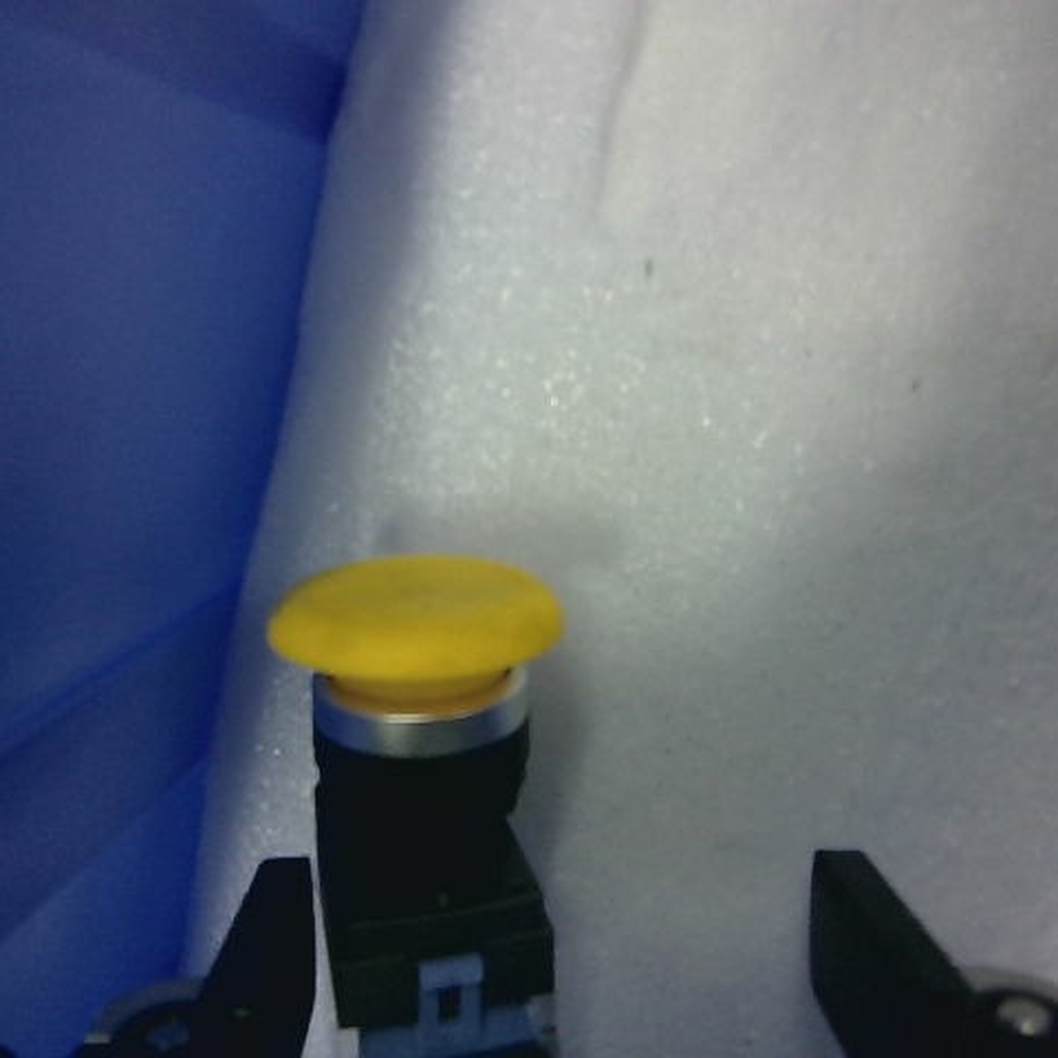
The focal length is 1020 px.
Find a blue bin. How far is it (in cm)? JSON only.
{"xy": [42, 203], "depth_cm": 9.7}
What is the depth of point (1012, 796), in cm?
15.2
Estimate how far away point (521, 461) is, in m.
0.154
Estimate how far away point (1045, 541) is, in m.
0.144
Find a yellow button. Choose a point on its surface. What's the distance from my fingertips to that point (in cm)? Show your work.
Where the fingertips would meet: pixel (556, 899), depth ≈ 16.0 cm
Yellow button: pixel (411, 627), depth ≈ 13.0 cm
Ahead = object depth - fingertip depth = 13.0 - 16.0 = -3.0 cm
Right of the fingertips ≈ -2.1 cm
Down from the fingertips ≈ -4.5 cm
Total distance = √(ahead² + right² + down²) = √((-3.0)² + (-2.1)² + (-4.5)²) = 5.8 cm
